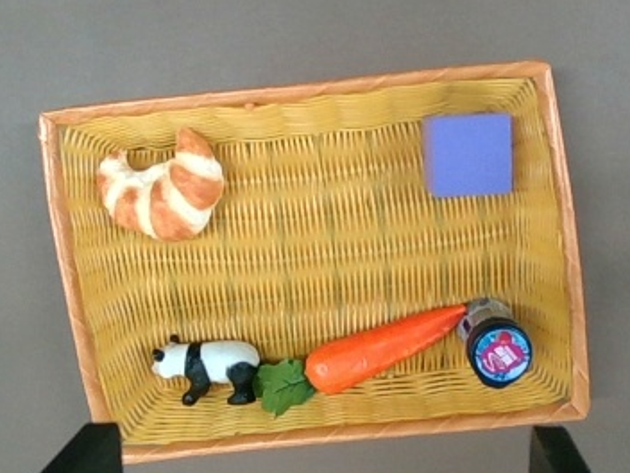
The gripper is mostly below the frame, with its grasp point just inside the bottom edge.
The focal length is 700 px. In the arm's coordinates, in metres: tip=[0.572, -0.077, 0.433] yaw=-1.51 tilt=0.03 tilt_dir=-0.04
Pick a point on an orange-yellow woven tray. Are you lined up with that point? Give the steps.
Orange-yellow woven tray: at (330, 233)
Spot straight below the gripper: (356, 248)
Error right in the image ≈ -0.022 m
Error up in the image ≈ 0.012 m
Image right, in the arm's axes = (cos(yaw), sin(yaw)) = (cos(-1.51), sin(-1.51)) = (0.061, -0.998)
Image up, in the arm's axes = (-sin(yaw), cos(yaw)) = (0.998, 0.061)
Move = error right × image right + error up × image up = -0.022 × (0.061, -0.998) + 0.012 × (0.998, 0.061) = (0.011, 0.023) m
Target = tip + move = (0.572, -0.077) + (0.011, 0.023) = (0.583, -0.054) m
Distance to move = √(0.011² + 0.023²) = 0.025 m
Lined up (within 0.02 m)? 0.025 ≥ 0.02, so no
